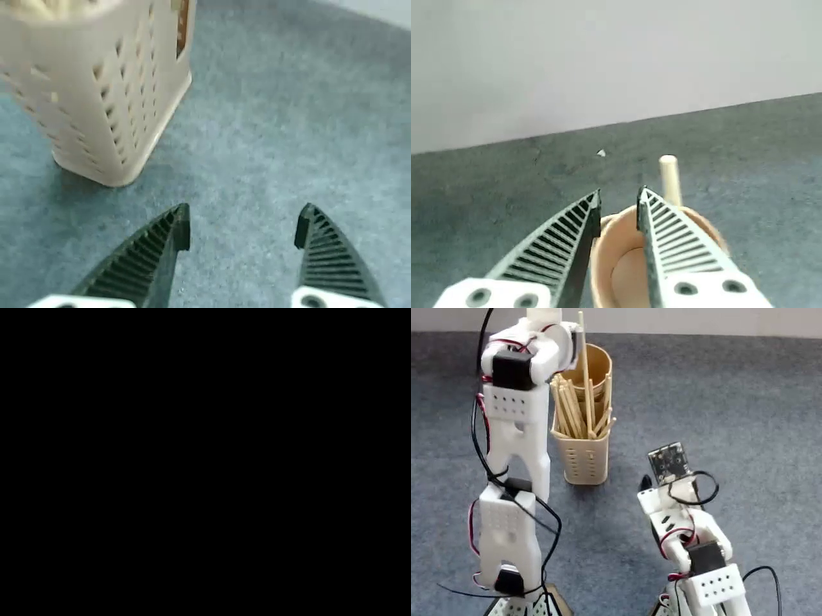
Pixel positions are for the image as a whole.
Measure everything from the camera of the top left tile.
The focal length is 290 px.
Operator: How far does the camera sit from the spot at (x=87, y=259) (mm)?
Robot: 201
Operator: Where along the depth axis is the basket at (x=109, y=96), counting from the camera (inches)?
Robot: 5.9
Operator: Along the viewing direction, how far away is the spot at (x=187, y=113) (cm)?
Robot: 27.7
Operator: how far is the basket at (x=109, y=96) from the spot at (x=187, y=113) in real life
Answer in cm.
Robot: 13.0
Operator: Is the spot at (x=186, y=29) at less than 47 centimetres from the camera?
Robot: Yep.
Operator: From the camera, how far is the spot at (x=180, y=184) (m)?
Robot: 0.239
